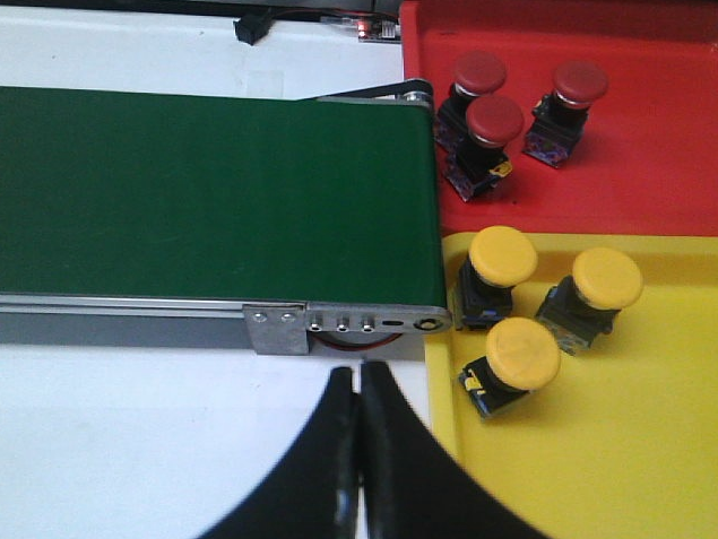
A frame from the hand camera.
- Point (707,320): how much farther than point (479,459) in cm? Leave out the unit.
= 5.2
- Report the depth value at point (694,460). Report lengths in cm. Leave out the unit.
= 33.5
- Tell me how far into the scene point (352,25) sits, measured from the camera. Report lengths in cm. Leave out the unit.
= 51.2
- How far apart, point to point, are point (496,448) and point (352,25) in cm? Leave out the unit.
= 38.6
- I'd like the distance from the camera to point (72,476). Report lengths in cm. Leave out the unit.
= 31.7
- how far point (313,280) from point (707,320)
Report lengths in cm. Leave out the unit.
= 27.4
- At what distance from the camera does point (496,448) appear in cm? Leave out the unit.
= 33.5
